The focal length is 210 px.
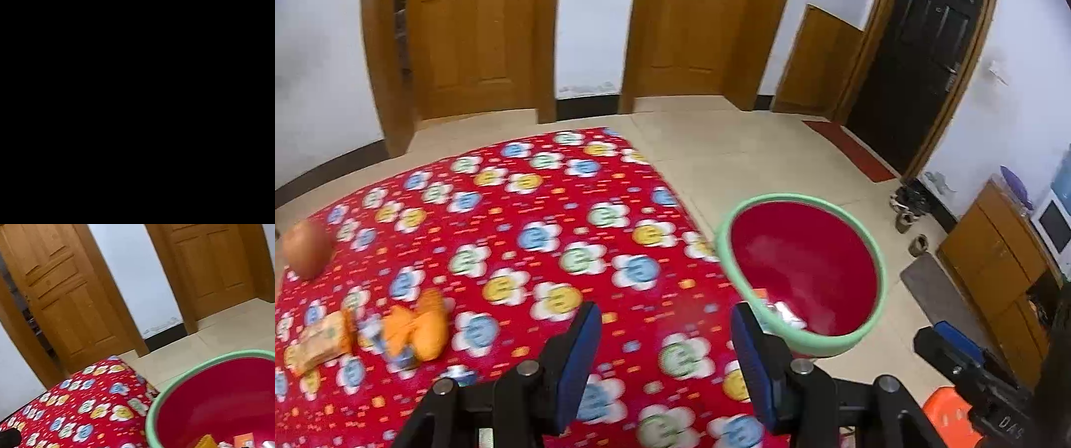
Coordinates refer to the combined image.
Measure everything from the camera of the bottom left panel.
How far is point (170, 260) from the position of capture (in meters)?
1.545

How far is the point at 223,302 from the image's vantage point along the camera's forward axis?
1.908m

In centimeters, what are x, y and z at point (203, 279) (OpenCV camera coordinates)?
(56.3, -53.6, 182.3)

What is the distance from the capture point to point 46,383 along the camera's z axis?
69.70 inches

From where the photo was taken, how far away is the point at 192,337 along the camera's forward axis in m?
1.674

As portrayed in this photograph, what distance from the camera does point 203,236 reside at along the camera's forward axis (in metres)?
1.693

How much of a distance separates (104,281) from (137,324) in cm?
43.0

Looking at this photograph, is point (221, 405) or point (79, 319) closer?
point (221, 405)

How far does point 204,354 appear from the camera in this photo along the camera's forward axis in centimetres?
139.6

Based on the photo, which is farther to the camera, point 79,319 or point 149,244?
point 79,319

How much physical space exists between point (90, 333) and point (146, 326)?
55.5 cm

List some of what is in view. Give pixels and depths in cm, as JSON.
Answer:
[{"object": "pale tiled floor", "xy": [240, 335], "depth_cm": 142.4}, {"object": "small orange card", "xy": [244, 441], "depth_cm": 37.7}]

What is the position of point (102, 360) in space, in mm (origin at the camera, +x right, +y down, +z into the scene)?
(-91, 61, 541)

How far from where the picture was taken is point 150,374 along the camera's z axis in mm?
1469

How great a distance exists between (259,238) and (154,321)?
3.908 feet

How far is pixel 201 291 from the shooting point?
1859 mm

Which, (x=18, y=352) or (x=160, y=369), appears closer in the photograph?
(x=160, y=369)

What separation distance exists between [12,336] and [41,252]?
753 millimetres
